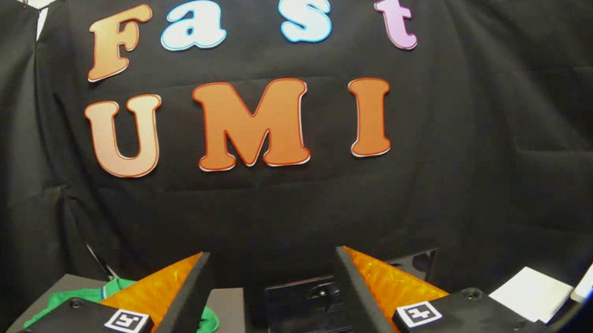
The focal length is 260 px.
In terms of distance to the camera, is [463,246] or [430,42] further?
[463,246]

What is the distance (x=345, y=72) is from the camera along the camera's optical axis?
87.7cm

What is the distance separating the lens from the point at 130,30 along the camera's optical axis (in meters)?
0.705

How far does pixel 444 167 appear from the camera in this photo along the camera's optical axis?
1000 mm

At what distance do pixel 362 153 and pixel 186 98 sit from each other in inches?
26.45

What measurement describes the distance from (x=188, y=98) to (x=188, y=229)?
0.559 m

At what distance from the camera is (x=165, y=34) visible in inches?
29.33

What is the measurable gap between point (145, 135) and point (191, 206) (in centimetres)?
34.2

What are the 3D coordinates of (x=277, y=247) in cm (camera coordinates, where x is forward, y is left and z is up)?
(95.0, 6.7, -35.8)

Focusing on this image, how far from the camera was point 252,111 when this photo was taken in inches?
33.27

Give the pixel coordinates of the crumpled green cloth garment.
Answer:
[65,298]

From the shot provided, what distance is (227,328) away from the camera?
0.992ft

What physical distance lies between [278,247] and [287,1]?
42.98 inches

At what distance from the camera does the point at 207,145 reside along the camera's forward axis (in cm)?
83.7

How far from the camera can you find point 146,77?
0.759 m

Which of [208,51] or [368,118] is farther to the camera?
[368,118]

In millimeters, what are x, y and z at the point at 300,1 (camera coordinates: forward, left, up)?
(806, -34, 728)
